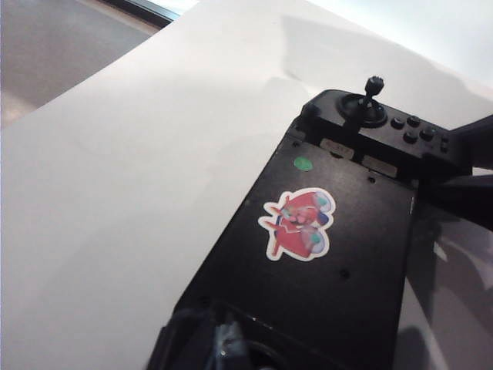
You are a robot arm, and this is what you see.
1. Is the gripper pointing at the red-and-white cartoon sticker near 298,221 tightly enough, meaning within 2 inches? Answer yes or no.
Yes
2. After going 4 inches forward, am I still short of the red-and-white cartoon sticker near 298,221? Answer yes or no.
No
